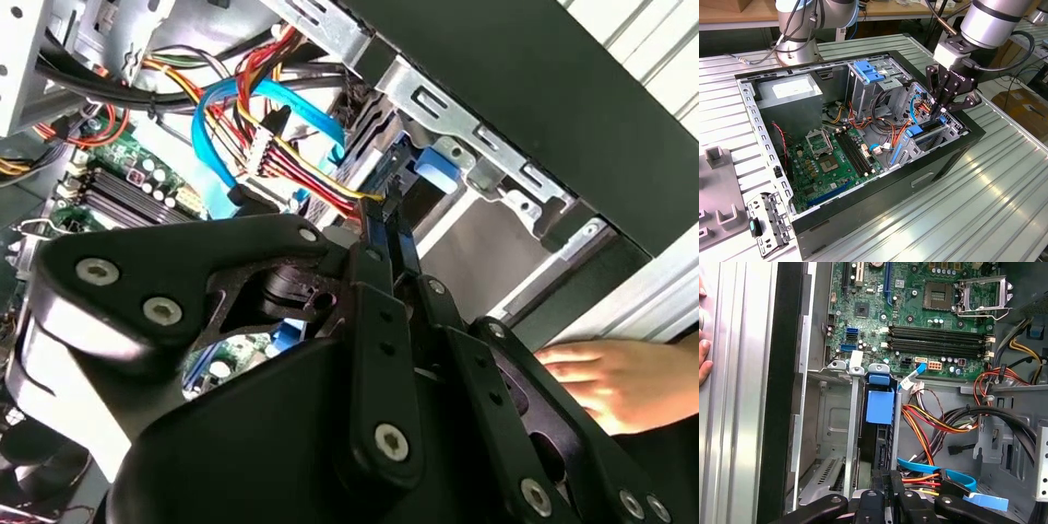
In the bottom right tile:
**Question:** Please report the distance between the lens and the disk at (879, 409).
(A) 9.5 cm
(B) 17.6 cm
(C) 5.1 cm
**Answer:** B

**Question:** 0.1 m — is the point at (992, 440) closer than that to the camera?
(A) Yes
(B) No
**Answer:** B

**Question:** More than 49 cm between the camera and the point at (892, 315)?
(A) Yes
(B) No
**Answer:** B

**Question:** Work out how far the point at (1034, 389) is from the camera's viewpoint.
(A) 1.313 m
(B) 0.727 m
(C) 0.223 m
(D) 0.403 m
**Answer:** C

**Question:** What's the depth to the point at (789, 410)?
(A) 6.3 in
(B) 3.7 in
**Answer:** A

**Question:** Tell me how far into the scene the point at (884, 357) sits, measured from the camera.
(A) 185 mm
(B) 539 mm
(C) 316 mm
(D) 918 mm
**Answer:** C

